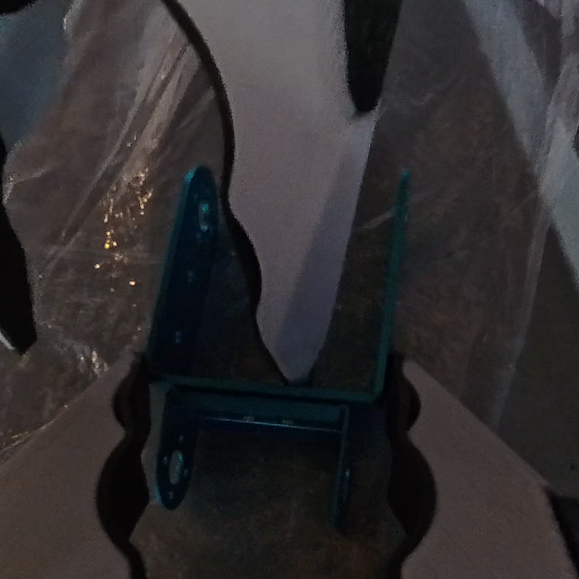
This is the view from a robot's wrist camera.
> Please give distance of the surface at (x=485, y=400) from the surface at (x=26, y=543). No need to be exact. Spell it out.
Eleven centimetres
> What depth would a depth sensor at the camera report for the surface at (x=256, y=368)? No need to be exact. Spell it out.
Sixteen centimetres
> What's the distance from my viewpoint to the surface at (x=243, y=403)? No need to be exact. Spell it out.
Thirteen centimetres
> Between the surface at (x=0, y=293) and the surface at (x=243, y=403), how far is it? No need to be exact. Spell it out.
Six centimetres
